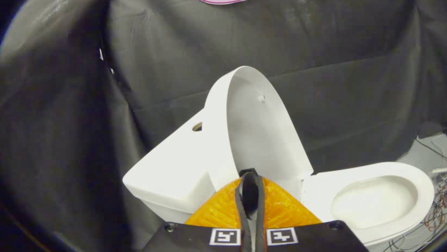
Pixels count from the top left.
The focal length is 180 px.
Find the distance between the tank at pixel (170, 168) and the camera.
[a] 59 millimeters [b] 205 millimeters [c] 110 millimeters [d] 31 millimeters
[b] 205 millimeters

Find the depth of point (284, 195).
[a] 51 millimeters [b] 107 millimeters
[b] 107 millimeters

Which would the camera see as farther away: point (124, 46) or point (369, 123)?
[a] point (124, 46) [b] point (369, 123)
[b] point (369, 123)

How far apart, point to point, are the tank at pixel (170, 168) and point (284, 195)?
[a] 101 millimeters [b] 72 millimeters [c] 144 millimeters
[c] 144 millimeters

